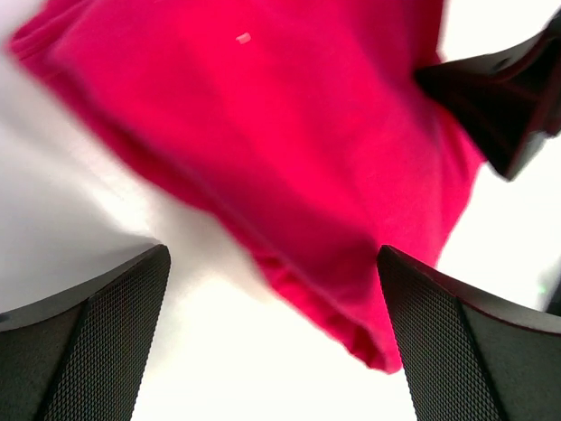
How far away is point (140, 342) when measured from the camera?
12.0 cm

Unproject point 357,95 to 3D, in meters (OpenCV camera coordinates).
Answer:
(0.033, -0.049, 0.151)

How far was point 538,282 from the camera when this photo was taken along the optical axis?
412 millimetres

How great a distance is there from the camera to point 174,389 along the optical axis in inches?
6.31

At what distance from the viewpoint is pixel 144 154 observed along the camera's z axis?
5.15 inches

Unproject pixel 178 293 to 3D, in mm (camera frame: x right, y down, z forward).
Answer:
(-45, 36, 155)

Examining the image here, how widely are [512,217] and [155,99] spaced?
1.176ft

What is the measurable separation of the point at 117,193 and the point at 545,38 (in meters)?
0.152

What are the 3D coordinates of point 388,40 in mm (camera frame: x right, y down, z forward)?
(52, -82, 169)

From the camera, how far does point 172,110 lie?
10.4cm

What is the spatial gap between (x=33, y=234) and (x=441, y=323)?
5.28 inches

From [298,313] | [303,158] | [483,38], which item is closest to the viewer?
[303,158]

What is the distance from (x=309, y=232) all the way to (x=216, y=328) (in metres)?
0.069

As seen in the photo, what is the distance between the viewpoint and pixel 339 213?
0.478 feet

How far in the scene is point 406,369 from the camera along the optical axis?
0.400ft

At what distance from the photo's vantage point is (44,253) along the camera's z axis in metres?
0.124

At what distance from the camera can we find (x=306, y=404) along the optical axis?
0.212 m

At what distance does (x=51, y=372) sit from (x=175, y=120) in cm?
7.1

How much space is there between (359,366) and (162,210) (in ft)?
0.561

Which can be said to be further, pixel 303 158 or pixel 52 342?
pixel 303 158

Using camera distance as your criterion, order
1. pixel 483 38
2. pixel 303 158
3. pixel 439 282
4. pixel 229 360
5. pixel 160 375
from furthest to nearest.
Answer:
pixel 483 38 > pixel 229 360 > pixel 160 375 > pixel 303 158 > pixel 439 282

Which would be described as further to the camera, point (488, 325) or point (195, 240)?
point (195, 240)
